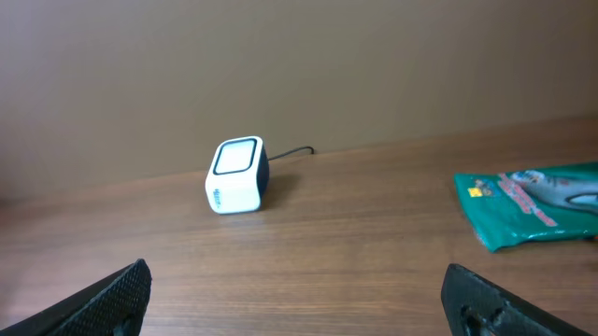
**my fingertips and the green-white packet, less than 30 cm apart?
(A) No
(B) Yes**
(A)

